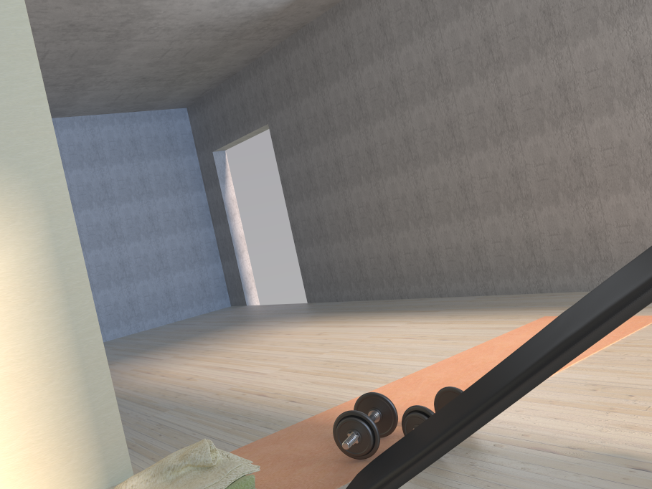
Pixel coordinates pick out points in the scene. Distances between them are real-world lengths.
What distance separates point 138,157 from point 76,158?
2.56 ft

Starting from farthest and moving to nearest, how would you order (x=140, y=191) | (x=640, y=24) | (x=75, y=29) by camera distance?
(x=140, y=191)
(x=75, y=29)
(x=640, y=24)

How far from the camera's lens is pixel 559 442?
2030 millimetres

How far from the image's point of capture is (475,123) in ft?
15.9

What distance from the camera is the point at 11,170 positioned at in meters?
2.39

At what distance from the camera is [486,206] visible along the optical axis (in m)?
4.91

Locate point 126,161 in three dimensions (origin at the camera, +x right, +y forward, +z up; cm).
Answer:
(-254, 804, 105)

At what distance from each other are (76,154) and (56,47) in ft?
8.37

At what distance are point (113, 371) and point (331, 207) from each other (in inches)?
103

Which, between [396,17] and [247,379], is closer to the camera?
[247,379]

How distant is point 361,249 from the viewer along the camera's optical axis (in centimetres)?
621

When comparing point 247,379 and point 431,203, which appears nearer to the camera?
point 247,379

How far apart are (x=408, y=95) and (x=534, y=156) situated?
51.0 inches

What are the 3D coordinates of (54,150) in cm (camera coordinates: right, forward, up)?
(-107, 249, 37)

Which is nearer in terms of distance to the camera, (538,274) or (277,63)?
(538,274)

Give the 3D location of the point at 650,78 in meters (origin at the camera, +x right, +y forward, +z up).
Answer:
(1.90, 3.78, 0.97)

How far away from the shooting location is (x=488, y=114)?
15.5 ft

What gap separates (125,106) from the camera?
778 cm

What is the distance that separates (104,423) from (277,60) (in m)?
4.99

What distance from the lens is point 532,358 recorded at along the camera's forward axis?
1360mm

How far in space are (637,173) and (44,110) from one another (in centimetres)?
336

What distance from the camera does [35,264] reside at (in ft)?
7.91

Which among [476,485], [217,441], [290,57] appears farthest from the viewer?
[290,57]
